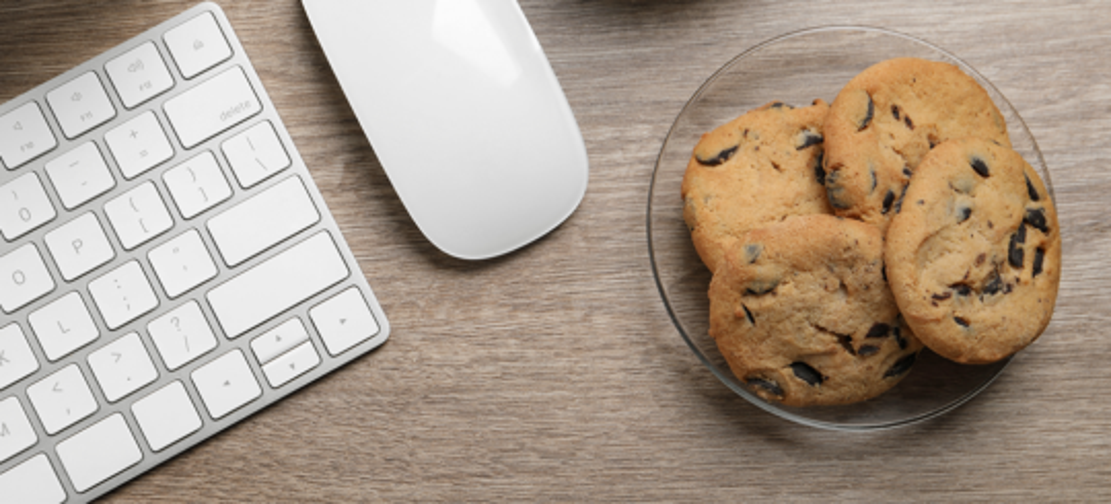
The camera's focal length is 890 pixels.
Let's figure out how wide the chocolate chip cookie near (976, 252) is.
Approx. 6.1 cm
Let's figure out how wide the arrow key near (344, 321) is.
Approx. 1.6 cm
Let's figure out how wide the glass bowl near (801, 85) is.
Approx. 12.1 cm
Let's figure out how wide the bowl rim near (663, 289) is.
Approx. 11.8 cm
